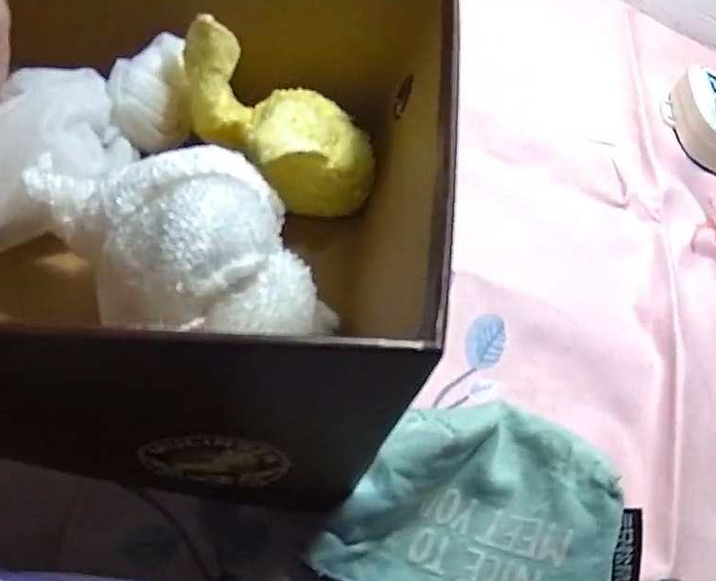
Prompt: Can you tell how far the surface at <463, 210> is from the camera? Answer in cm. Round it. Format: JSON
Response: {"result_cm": 34}

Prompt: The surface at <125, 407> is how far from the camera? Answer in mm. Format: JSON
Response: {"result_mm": 160}

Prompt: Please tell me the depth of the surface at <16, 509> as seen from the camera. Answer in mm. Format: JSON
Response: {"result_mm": 207}

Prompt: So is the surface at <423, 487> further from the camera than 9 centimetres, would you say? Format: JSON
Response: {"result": true}

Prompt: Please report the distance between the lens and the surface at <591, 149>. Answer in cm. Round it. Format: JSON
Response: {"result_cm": 41}

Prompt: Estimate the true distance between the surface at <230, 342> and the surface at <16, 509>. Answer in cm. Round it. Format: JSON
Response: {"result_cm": 13}

